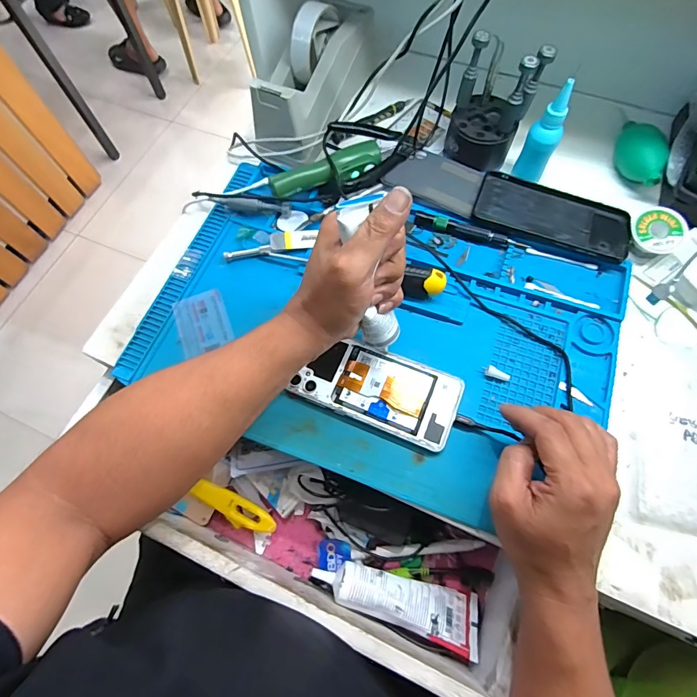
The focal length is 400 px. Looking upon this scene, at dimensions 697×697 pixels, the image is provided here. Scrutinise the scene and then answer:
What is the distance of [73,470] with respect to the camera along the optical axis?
0.29 meters

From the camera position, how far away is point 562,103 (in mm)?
413

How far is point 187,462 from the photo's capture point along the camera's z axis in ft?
1.02

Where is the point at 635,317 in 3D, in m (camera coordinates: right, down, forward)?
(0.304, -0.033, 0.427)

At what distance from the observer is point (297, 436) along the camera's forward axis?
0.38 meters

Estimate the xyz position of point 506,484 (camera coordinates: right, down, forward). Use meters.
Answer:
(0.119, 0.102, 0.303)

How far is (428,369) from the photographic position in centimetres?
40.1

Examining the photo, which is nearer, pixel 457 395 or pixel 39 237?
pixel 457 395

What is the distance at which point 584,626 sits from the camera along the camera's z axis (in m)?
0.29

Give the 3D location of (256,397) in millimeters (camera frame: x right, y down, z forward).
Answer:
(-74, 39, 323)

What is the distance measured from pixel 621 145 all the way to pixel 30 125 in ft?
5.18

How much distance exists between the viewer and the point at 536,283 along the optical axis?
44.5cm

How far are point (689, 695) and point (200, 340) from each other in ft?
2.87

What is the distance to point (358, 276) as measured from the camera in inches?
11.22

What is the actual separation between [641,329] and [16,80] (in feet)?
5.39

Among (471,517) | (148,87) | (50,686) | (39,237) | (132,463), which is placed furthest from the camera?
(148,87)

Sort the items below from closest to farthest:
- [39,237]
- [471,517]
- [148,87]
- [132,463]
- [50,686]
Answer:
[50,686] < [132,463] < [471,517] < [39,237] < [148,87]

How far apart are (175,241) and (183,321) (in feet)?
0.38

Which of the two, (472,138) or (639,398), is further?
(472,138)

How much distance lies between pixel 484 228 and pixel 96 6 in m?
2.51

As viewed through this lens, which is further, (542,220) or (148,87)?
(148,87)

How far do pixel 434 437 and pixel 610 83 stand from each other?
563mm

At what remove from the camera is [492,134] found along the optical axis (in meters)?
0.47
